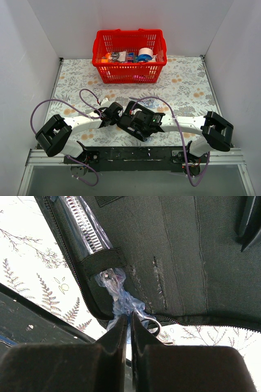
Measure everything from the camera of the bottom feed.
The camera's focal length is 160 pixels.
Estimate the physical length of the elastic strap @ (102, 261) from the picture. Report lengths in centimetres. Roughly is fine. 4
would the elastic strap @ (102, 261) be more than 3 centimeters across No.
